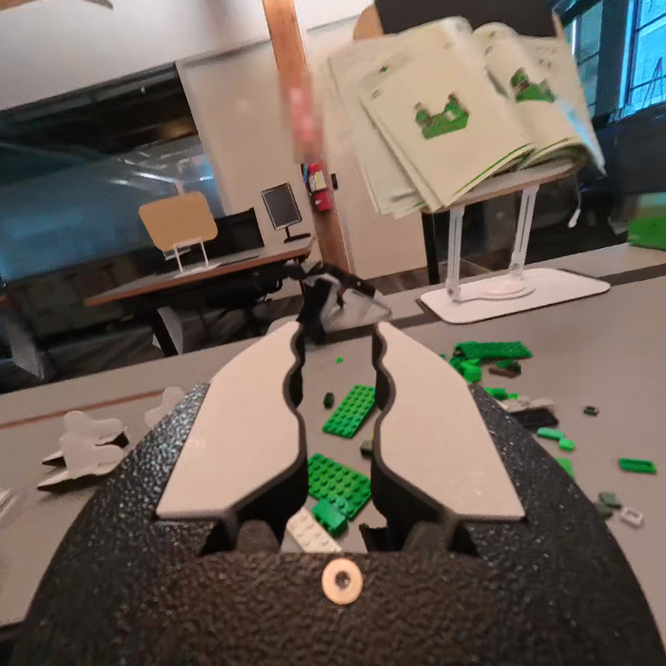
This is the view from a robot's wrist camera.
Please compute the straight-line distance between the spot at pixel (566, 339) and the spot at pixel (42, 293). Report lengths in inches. 213.9 inches.
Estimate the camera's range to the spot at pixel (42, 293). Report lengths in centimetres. 419.0 centimetres.
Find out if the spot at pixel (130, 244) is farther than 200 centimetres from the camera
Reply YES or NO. YES.
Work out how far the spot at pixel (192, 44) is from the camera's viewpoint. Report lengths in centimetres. 324.5 centimetres.
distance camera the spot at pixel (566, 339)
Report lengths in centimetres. 35.2 centimetres.
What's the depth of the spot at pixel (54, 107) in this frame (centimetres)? 350.4 centimetres.
